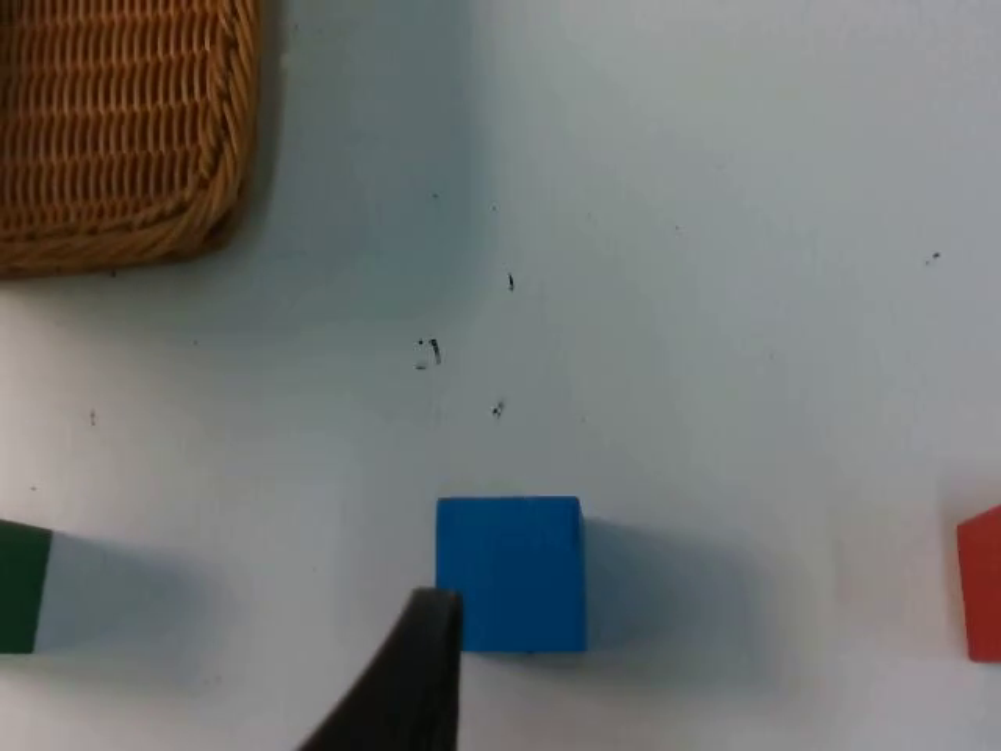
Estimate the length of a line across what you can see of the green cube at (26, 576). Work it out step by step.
Actual size: about 5.0 cm
Edge pixels: (26, 526), (26, 653)
Apparent size = 653 - 526 = 127 px
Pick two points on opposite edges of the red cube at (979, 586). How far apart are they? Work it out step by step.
Actual size: about 5.0 cm
Edge pixels: (979, 515), (979, 661)
Apparent size = 661 - 515 = 146 px
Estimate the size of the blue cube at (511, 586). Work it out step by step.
Actual size: about 5.0 cm
Edge pixels: (511, 498), (511, 651)
Apparent size = 651 - 498 = 153 px
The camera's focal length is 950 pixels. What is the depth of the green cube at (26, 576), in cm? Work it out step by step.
Depth = focal length * actual size / apparent size = 950 * 5.0 / 127 = 37.4 cm
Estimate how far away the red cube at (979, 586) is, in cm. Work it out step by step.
Depth = focal length * actual size / apparent size = 950 * 5.0 / 146 = 32.5 cm
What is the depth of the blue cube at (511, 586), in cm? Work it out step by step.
Depth = focal length * actual size / apparent size = 950 * 5.0 / 153 = 31.0 cm
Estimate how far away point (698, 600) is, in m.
0.351
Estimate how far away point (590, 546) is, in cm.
36.1
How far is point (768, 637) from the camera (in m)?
0.344
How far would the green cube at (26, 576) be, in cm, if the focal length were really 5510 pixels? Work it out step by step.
Depth = focal length * actual size / apparent size = 5510 * 5.0 / 127 = 216.9 cm
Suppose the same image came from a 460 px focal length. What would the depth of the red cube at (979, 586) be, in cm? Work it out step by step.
Depth = focal length * actual size / apparent size = 460 * 5.0 / 146 = 15.8 cm
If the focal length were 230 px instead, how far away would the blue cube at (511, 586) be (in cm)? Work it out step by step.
Depth = focal length * actual size / apparent size = 230 * 5.0 / 153 = 7.5 cm
